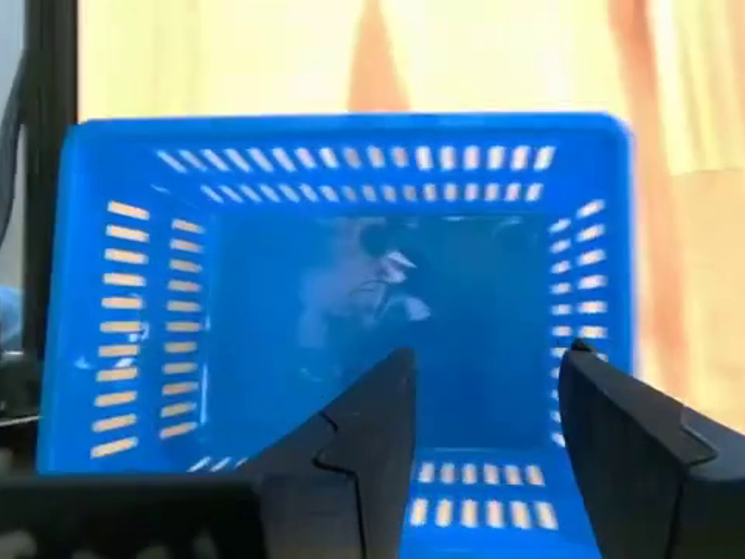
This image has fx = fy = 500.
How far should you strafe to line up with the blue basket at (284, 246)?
71 mm left

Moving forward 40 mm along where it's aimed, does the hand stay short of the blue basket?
yes

